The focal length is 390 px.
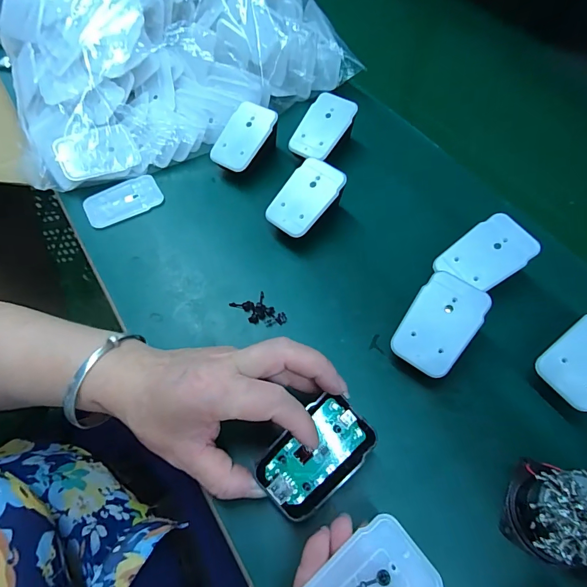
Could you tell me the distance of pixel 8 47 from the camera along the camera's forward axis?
0.42 metres

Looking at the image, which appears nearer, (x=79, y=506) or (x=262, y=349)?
(x=262, y=349)

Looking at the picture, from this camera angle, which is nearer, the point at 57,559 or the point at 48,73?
the point at 57,559

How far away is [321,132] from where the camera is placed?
0.38 metres

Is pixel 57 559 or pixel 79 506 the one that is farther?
pixel 79 506

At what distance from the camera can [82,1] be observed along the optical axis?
38.7 cm

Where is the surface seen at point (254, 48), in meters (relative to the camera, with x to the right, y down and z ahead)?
(-0.041, -0.255, 0.405)

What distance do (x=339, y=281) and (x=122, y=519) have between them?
23.6cm

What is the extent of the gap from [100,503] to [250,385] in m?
0.15

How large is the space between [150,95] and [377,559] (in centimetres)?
44.1

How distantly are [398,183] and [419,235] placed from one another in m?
0.07

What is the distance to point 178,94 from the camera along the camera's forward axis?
0.41 m

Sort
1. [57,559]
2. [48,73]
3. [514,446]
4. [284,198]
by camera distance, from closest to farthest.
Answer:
[57,559]
[514,446]
[284,198]
[48,73]

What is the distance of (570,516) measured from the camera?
0.680 feet

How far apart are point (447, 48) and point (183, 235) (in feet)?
2.31

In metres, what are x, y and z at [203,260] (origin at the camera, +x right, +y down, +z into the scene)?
(-0.080, -0.029, 0.346)

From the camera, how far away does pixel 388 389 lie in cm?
28.2

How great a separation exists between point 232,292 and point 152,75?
255 millimetres

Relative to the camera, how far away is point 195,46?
400mm

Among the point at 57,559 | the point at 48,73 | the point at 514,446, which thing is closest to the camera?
the point at 57,559

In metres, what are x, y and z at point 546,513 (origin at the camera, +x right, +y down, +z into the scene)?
(0.139, 0.120, 0.212)

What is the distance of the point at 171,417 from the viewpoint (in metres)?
0.21

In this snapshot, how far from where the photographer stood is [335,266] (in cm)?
33.8
